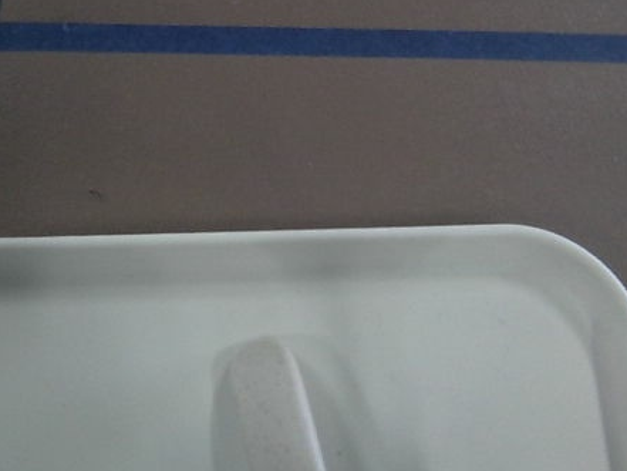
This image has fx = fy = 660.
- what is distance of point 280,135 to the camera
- The range from the camera to point 280,135 is 195 mm.
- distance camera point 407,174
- The depth of point 407,174 is 193 mm.
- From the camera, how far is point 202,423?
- The depth of point 202,423 is 171 mm.
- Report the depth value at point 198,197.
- The distance from the camera to point 198,197 is 188 mm.
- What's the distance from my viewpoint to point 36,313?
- Seen from the camera, point 36,313 lies at a depth of 176 mm.
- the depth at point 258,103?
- Point 258,103 sits 197 mm from the camera.
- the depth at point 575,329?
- Along the camera's viewing axis, point 575,329 is 181 mm out.
